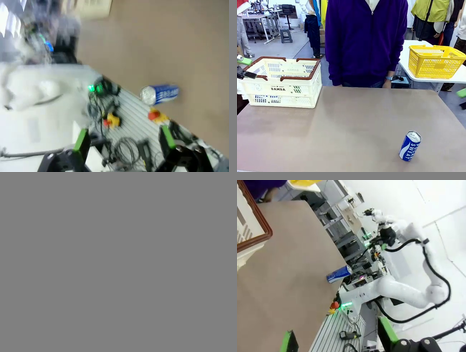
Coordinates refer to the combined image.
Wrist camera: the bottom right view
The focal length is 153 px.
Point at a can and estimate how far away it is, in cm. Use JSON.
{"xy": [339, 273], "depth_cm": 76.1}
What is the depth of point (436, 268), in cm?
71.7
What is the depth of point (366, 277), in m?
2.826
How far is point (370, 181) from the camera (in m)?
3.459
